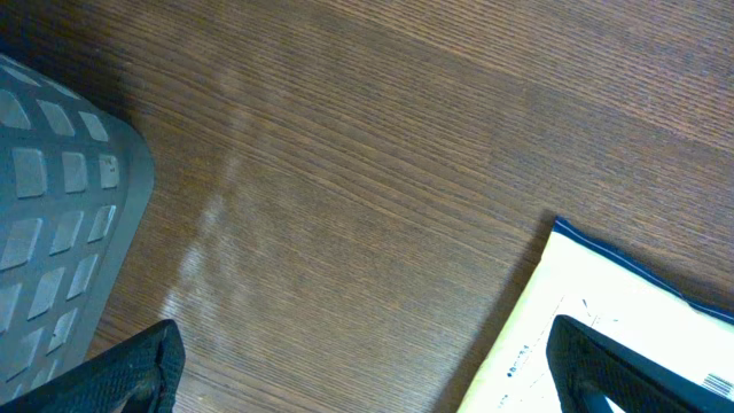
Query: From fingertips to the grey basket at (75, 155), what's the distance (cm)? Tell me briefly.
Result: roughly 17.0 cm
